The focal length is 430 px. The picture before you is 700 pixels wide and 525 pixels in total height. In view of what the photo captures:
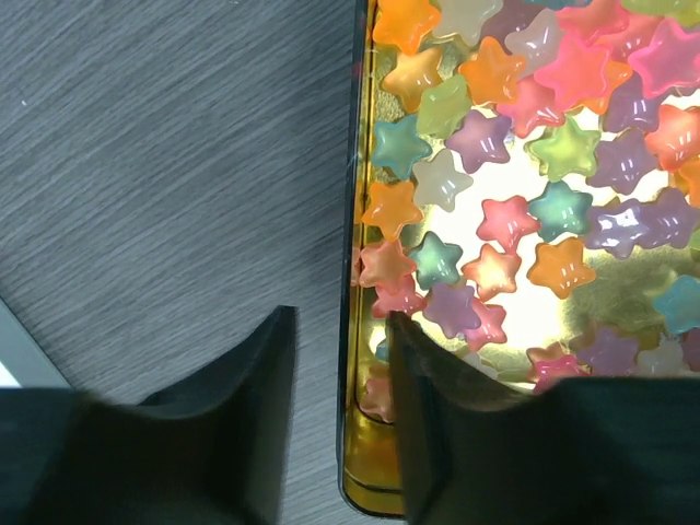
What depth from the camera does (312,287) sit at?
176mm

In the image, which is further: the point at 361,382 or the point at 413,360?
the point at 361,382

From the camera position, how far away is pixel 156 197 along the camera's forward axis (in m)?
0.172

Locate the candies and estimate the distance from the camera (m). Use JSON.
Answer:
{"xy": [515, 164], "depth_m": 0.142}

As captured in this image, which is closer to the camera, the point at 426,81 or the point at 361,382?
the point at 426,81

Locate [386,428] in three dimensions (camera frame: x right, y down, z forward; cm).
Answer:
(1.3, 6.1, 16.1)

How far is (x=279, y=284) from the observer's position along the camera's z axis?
17.7 centimetres

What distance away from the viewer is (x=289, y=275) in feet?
0.576

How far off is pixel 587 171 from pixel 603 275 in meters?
0.038

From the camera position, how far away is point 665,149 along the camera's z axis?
0.134 metres

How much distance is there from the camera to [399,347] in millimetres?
110

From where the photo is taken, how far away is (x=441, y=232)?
0.151m

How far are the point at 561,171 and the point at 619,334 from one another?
0.210 ft

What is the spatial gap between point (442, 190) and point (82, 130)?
141 mm

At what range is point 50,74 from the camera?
163 mm

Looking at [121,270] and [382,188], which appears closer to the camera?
[382,188]

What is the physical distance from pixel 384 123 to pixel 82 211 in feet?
0.427

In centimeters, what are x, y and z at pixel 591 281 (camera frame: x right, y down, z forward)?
(8.5, 0.6, 15.1)
